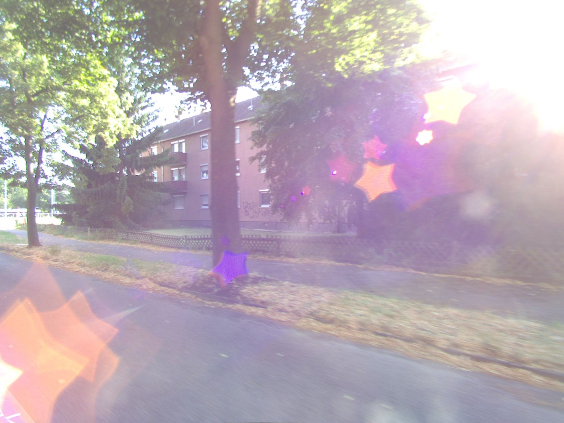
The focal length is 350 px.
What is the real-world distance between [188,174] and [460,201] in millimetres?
29347

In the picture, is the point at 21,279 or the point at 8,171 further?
the point at 8,171

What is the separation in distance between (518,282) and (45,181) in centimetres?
1920

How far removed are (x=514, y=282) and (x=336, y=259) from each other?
4.04m

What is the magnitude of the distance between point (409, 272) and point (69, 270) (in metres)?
9.34

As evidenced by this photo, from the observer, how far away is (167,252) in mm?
13777

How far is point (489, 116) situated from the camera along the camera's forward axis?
30.1 feet

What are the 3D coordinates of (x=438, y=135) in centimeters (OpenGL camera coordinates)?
(447, 212, -1036)

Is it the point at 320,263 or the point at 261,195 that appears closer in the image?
the point at 320,263

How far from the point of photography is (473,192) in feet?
31.6

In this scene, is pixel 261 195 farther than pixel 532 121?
Yes

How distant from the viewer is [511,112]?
893 cm

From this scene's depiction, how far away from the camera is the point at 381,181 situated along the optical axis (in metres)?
12.3

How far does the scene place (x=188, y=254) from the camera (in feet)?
42.2

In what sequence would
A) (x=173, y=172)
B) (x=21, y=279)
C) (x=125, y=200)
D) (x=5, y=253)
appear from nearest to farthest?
(x=21, y=279), (x=5, y=253), (x=125, y=200), (x=173, y=172)

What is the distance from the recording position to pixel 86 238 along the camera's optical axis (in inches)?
799

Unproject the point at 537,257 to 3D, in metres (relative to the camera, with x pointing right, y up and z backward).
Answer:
(5.96, -1.04, -8.58)

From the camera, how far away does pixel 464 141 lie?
32.1ft

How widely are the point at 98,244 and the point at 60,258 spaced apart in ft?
20.2

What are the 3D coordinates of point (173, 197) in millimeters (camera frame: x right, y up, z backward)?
(-11489, 1405, -36442)

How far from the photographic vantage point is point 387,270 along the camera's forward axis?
8.51 m

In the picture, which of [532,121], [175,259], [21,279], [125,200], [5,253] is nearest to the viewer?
[21,279]

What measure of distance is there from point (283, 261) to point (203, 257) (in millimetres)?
3163
